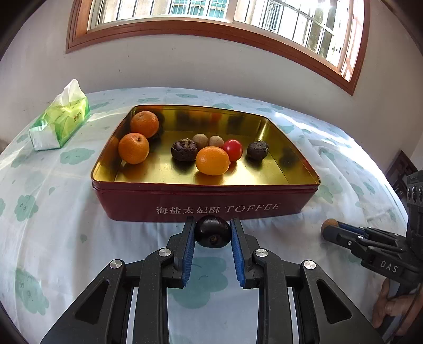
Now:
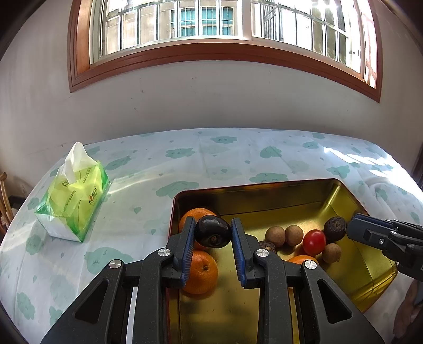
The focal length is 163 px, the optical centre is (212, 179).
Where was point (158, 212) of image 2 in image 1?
hidden
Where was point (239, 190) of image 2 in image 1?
[178, 109]
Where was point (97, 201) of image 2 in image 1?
[79, 123]
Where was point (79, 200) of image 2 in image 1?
[67, 116]
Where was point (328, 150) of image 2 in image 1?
[280, 115]
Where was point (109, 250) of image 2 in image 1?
[80, 149]
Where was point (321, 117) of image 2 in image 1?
[286, 95]
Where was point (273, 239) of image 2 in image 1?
[195, 140]
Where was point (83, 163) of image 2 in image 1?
[75, 95]
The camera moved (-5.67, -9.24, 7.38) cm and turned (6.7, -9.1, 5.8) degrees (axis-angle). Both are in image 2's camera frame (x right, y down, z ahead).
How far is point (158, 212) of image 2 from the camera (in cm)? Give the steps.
Same point in image 1: hidden, so can't triangulate
Depth ≈ 21.5 cm
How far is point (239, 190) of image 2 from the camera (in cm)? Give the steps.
Same point in image 1: (178, 109)
Lens distortion: too large to triangulate
Depth ≈ 18.6 cm
